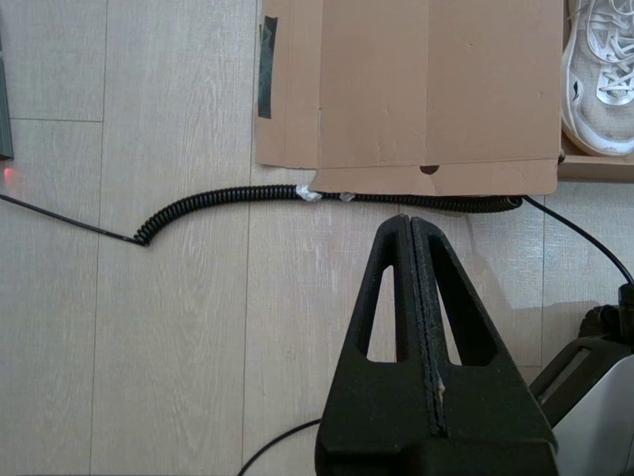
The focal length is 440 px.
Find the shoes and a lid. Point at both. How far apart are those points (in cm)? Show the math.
Shoes: pixel (620, 108), depth ≈ 56.6 cm
Lid: pixel (437, 88), depth ≈ 56.1 cm
Offset across the image ≈ 24.1 cm
Depth offset = 56.6 − 56.1 = 0.5 cm
Total distance = √(offset across the image² + depth offset²) = √(24.1² + 0.5²) = 24.1 cm
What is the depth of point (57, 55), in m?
0.608
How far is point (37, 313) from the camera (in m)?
0.618
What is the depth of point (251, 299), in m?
0.620
